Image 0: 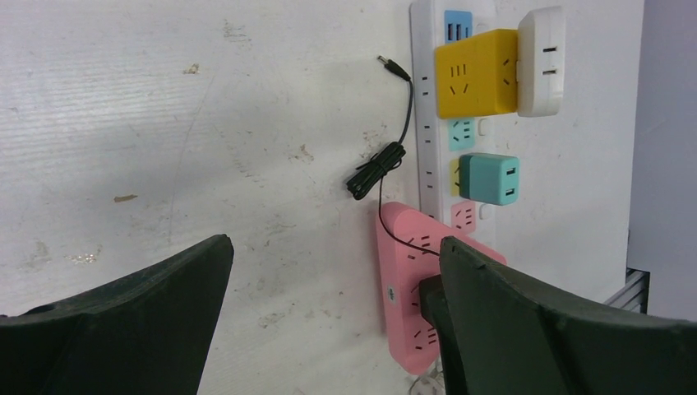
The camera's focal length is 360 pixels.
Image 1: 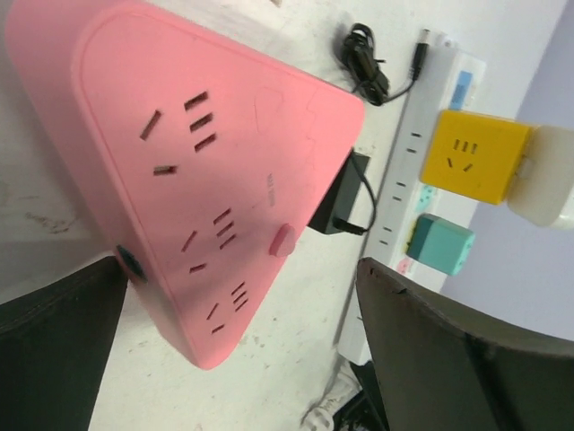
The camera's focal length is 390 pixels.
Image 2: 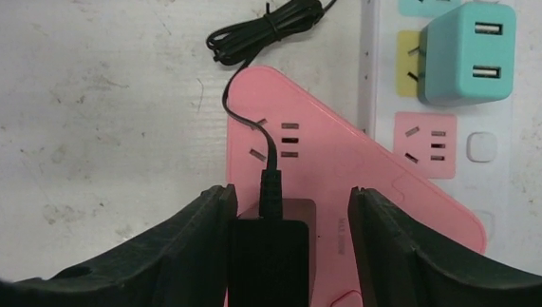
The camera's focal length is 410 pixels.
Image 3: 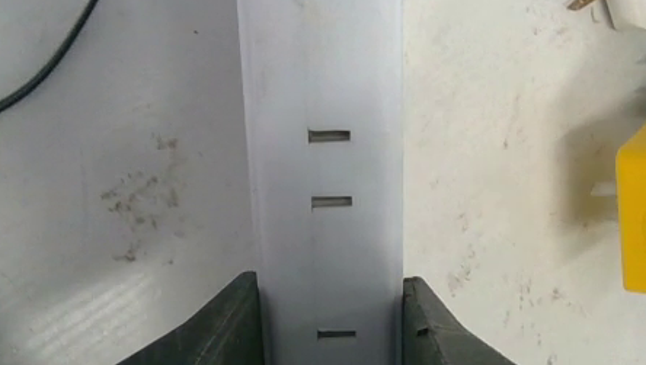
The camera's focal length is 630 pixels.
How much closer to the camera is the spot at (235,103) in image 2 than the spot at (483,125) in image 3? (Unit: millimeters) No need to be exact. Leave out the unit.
52
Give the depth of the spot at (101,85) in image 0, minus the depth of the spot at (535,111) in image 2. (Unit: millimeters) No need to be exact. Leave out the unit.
-34
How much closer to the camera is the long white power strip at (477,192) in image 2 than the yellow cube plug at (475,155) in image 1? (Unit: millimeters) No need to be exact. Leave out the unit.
98
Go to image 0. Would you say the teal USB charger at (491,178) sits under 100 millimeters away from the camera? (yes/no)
No
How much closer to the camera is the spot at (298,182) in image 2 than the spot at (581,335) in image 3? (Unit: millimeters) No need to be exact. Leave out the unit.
114
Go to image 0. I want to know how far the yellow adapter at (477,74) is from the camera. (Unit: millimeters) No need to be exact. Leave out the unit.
263
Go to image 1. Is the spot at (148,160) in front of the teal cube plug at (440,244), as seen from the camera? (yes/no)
Yes
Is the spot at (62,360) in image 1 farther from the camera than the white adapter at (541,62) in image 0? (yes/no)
No
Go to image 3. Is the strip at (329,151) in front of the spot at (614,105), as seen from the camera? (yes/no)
Yes
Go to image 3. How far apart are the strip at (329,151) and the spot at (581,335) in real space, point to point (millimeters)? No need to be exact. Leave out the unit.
229
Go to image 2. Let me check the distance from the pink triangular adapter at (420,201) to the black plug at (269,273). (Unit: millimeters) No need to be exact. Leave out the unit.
87
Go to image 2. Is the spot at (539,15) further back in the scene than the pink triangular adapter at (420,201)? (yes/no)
Yes
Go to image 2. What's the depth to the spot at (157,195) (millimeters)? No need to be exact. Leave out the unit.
235
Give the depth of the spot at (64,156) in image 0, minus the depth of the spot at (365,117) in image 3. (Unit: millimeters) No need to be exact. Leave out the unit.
84
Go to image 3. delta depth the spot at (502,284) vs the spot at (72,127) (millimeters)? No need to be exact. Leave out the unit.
92
